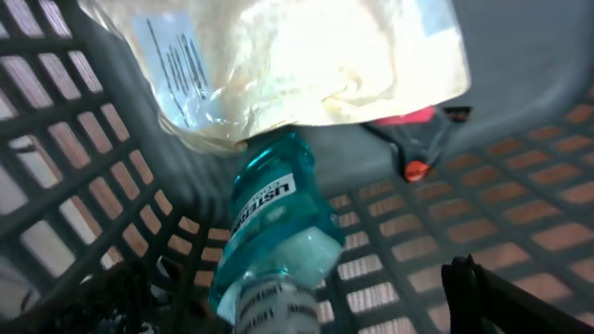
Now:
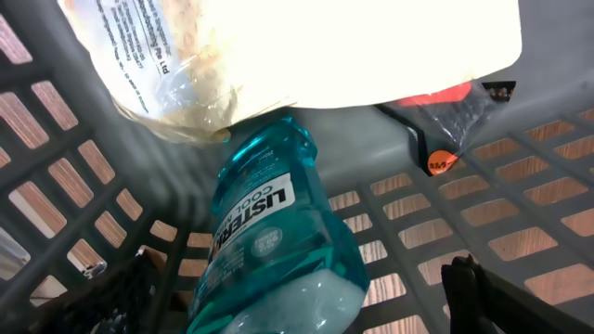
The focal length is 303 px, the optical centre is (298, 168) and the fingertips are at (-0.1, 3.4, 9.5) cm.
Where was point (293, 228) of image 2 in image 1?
[293, 204]
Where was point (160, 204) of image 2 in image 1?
[187, 203]
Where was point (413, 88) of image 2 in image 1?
[385, 111]
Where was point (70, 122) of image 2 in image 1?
[124, 135]
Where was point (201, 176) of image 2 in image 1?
[220, 182]
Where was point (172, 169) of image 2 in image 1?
[196, 175]
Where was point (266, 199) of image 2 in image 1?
[275, 191]
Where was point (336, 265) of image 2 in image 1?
[322, 226]
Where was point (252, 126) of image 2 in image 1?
[264, 140]
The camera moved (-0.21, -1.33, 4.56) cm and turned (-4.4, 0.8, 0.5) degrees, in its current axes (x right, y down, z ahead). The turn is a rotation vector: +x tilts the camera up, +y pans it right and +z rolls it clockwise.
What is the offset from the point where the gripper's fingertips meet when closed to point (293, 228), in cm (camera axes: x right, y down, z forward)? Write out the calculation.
Same point in image 1: (293, 204)
Lens distortion: small
With the camera's turn undone = (293, 204) rotated by (4.4, -0.8, -0.5) degrees = (289, 181)
Parallax in y = 181 − 228 = -47 px
Pixels from centre = 181 − 168 = 13 px
Depth = (focal length × move down − pixels from centre × move ahead) / parallax = (303 × (-1.33) − 13 × 4.56) / (-47) = (-402.99 − 59.28) / (-47) = -462.27 / (-47) = 9.8 cm
Right of the camera = (x − centre x) × depth / focal length = (293 − 298) × 9.8 / 303 = -0.2 cm
Down from the camera = (y − centre y) × depth / focal length = (228 − 168) × 9.8 / 303 = 1.9 cm
Offset = (right, down, depth) − fingertips = (-0.2, 1.9, 9.8) − (-0.1, 3.4, 9.5) = (-0.1, -1.5, 0.3) cm
Between the fingers? maybe
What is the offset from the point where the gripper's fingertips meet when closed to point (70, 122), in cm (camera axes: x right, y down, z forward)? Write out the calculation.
Same point in image 1: (124, 135)
Lens distortion: small
With the camera's turn undone = (124, 135) rotated by (4.4, -0.8, -0.5) degrees = (116, 112)
Parallax in x = 116 − 70 = 46 px
Pixels from centre = 116 − 298 = -182 px
Depth = (focal length × move right − pixels from centre × move ahead) / parallax = (303 × (-0.21) − (-182) × 4.56) / 46 = (-63.63 − (-829.92)) / 46 = 766.29 / 46 = 16.7 cm
Right of the camera ≈ -12.8 cm
Down from the camera ≈ -2.6 cm
Offset = (right, down, depth) − fingertips = (-12.8, -2.6, 16.7) − (-0.1, 3.4, 9.5) = (-12.7, -6.0, 7.2) cm
Between the fingers? no
